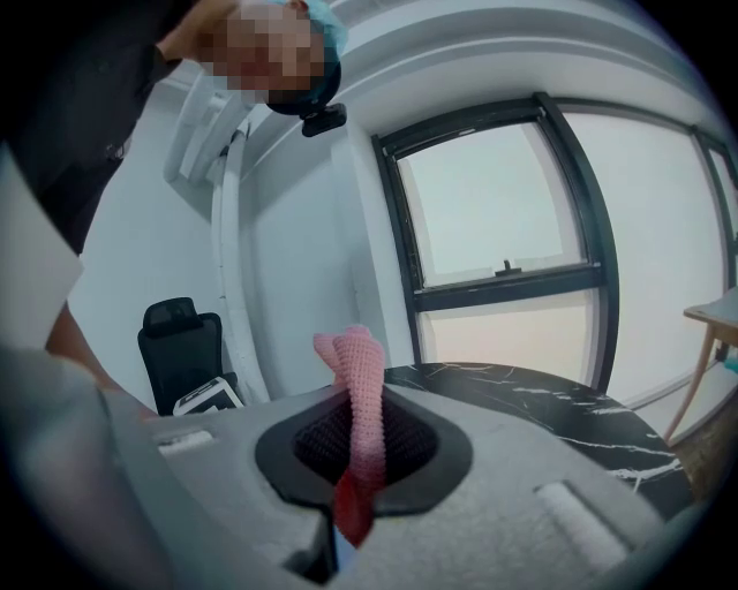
Input: If I'm looking through this camera, how far away is the cloth at (360,386) in centimeters?
Output: That's 8.1 cm.
Input: Nearer to camera: the spot at (522,221), or the spot at (221,278)?
Output: The spot at (522,221) is the nearer one.
Input: If you stretched a string from the spot at (221,278) straight to the cloth at (360,386), how long would it be in centimeters?
Output: ~95.8 cm
